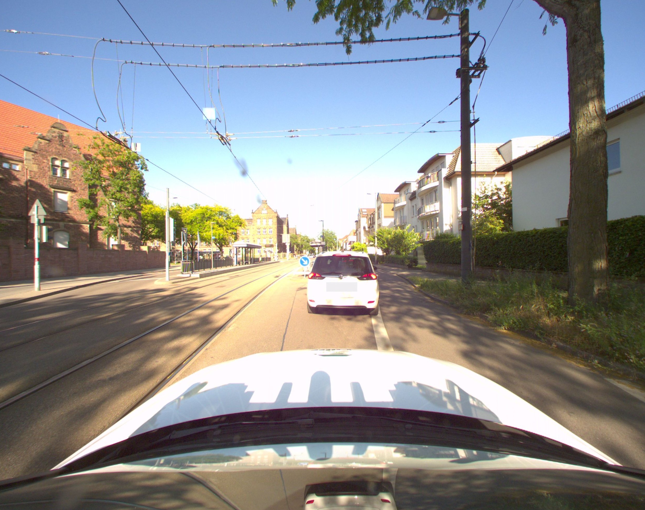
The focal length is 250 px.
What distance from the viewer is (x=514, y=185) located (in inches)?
650

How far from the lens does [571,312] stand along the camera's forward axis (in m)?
4.42

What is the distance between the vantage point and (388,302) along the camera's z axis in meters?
8.14

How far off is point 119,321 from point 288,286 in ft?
22.1

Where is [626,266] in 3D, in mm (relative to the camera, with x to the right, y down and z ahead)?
(8047, 302, 6496)

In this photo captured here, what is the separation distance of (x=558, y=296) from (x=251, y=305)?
7303mm

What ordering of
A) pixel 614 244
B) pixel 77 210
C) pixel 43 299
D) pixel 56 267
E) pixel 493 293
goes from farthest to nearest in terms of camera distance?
pixel 77 210 → pixel 56 267 → pixel 43 299 → pixel 614 244 → pixel 493 293

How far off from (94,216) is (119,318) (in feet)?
110

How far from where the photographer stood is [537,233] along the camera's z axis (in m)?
9.22

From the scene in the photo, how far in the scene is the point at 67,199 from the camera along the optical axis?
31.8 metres

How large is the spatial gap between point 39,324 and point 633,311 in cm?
1208

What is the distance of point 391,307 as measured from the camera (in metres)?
7.28

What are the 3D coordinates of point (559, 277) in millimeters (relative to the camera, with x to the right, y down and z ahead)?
(5116, 467, 5317)

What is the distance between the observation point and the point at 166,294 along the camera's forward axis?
34.3ft

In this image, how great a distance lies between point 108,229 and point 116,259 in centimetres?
991

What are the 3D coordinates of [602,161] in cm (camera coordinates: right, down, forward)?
(489, -160, 428)

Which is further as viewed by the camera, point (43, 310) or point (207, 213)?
point (207, 213)

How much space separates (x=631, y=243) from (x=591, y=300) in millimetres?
3827

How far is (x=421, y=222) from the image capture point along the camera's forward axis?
2975cm

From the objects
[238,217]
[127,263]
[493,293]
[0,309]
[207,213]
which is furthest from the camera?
[238,217]

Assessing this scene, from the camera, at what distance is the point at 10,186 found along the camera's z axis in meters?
28.3

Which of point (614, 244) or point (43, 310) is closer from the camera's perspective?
point (614, 244)

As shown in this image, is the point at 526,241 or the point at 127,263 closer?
the point at 526,241
